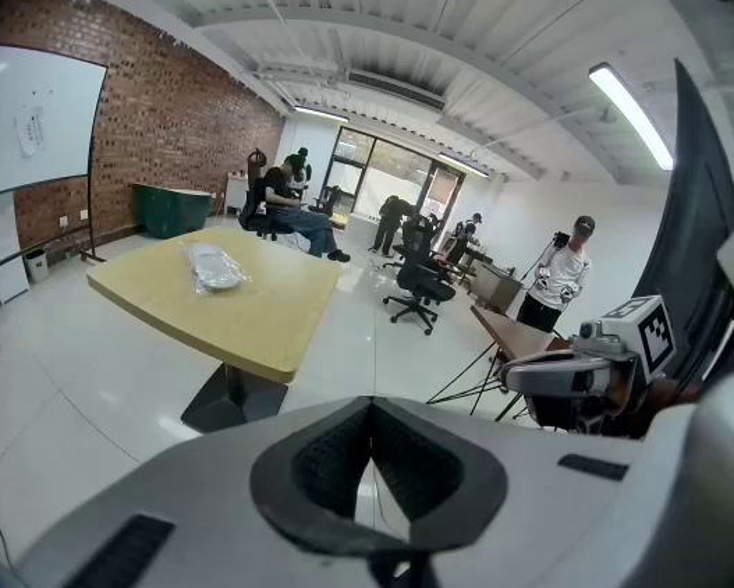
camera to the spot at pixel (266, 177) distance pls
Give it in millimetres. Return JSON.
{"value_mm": 1941}
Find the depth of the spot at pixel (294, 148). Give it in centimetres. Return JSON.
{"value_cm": 463}
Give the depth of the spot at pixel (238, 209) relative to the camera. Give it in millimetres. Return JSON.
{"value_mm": 3648}
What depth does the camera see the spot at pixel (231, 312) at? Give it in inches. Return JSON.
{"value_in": 16}
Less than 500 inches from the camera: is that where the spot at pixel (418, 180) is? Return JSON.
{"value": true}
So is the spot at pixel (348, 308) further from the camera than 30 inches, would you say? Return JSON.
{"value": true}
